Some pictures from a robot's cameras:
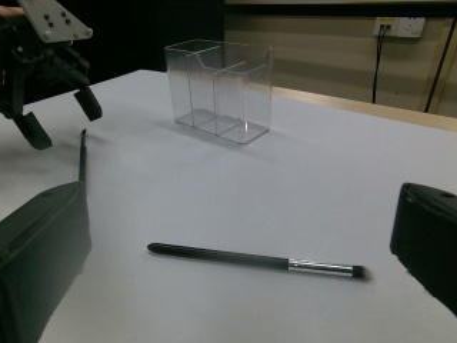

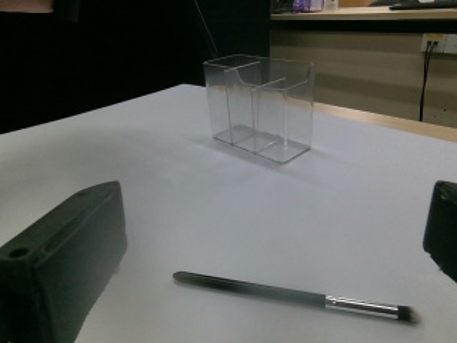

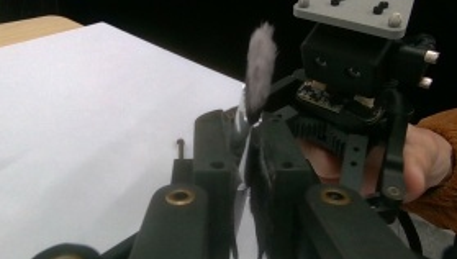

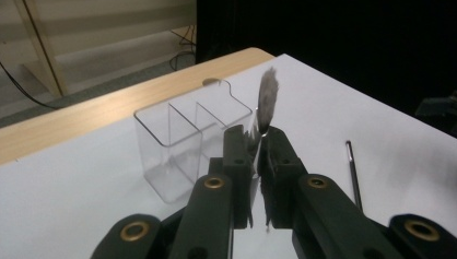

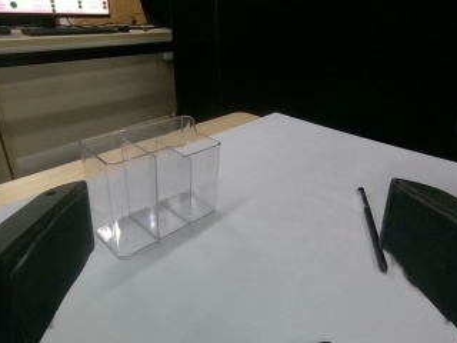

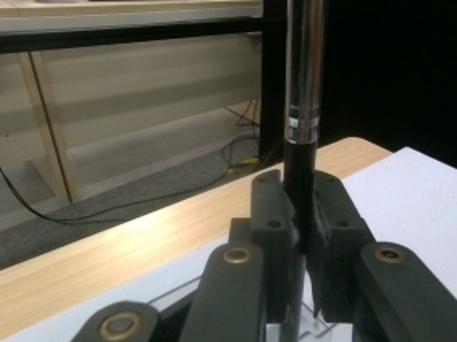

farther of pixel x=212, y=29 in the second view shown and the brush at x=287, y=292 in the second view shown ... pixel x=212, y=29 in the second view shown
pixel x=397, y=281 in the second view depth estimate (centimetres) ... 19.5
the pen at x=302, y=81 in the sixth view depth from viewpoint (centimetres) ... 7.5
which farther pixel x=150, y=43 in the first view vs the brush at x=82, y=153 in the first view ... pixel x=150, y=43 in the first view
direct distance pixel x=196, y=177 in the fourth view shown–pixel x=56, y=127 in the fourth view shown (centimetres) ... 24.9
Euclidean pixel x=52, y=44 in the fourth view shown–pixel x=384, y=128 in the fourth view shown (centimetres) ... 148.0
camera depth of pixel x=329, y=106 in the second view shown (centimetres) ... 56.7
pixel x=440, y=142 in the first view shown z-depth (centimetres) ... 35.6
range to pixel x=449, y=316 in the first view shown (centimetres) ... 18.1
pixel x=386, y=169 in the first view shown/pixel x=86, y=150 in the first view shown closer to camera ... pixel x=386, y=169 in the first view shown
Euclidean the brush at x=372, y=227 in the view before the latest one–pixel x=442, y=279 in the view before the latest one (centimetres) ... 29.9
